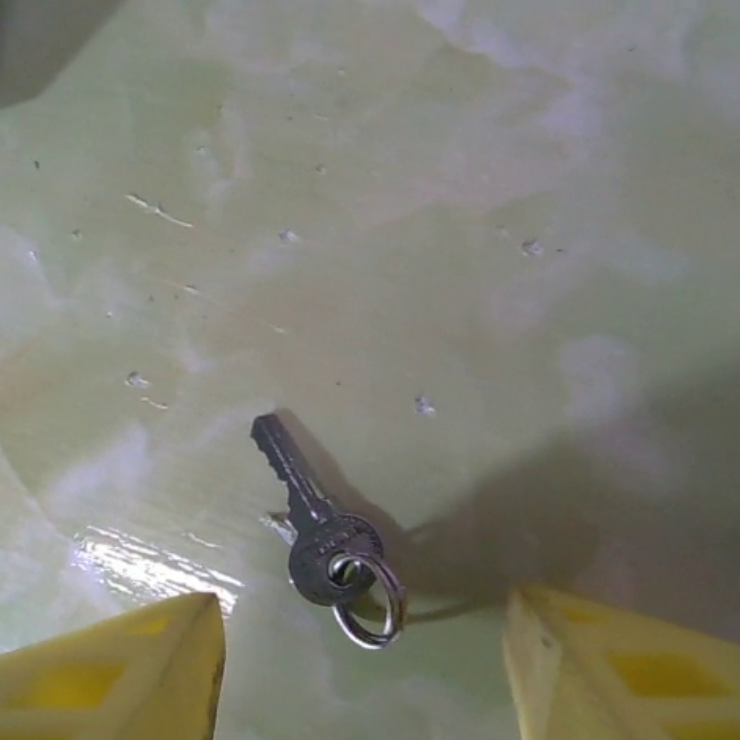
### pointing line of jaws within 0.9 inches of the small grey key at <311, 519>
Yep.

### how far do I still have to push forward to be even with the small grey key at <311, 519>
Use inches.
Something like 0.6 inches.

